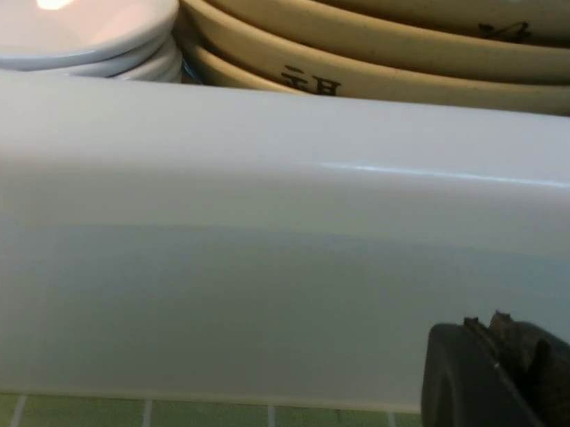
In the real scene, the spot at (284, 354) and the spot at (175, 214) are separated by 3.1 inches, point to point.
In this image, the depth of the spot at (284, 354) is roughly 8.3 inches.
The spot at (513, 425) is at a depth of 3.4 inches.
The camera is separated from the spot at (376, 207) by 6.1 inches.
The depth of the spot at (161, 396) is 9.3 inches.
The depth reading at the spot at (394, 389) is 9.1 inches.
